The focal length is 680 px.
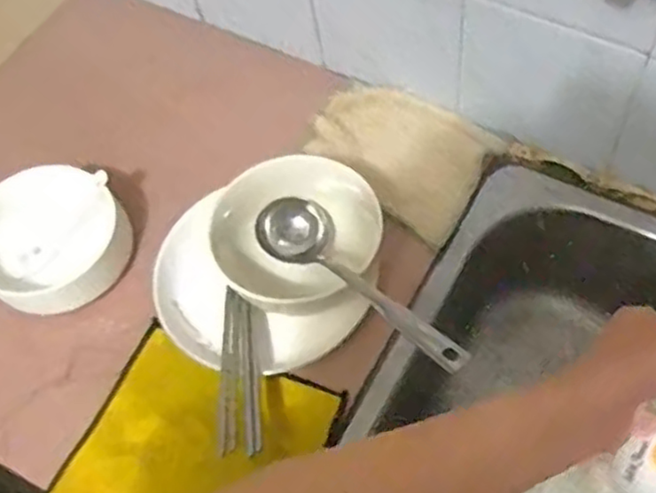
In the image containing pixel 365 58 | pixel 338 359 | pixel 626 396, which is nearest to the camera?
pixel 626 396

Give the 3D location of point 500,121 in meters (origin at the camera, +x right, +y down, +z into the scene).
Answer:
(0.160, -0.114, 0.629)

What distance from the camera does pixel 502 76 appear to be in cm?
58.9

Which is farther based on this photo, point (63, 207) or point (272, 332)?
point (63, 207)

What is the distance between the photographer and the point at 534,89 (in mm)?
579

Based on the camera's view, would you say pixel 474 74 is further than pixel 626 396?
Yes

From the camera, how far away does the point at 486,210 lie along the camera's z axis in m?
0.603

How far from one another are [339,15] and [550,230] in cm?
27.5

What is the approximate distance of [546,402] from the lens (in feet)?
1.062

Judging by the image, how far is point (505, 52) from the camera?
1.859ft

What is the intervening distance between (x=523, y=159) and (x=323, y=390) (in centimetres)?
28.3

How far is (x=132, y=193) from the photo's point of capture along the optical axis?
0.622m

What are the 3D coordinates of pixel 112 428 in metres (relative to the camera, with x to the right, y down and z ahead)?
(-0.167, 0.143, 0.547)

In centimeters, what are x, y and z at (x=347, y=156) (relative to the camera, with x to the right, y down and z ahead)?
(2.0, -8.3, 65.2)

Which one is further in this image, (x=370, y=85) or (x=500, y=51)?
(x=370, y=85)

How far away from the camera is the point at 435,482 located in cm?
32.1

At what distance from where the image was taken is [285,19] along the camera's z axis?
0.695 meters

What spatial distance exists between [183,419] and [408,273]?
21.7cm

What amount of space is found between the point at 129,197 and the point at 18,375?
0.173 meters

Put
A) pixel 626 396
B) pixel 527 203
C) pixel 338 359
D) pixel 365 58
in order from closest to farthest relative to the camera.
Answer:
pixel 626 396 < pixel 338 359 < pixel 527 203 < pixel 365 58

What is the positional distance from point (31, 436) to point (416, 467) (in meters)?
0.363

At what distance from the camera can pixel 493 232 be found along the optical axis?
0.598 meters

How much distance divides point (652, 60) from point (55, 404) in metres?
0.528
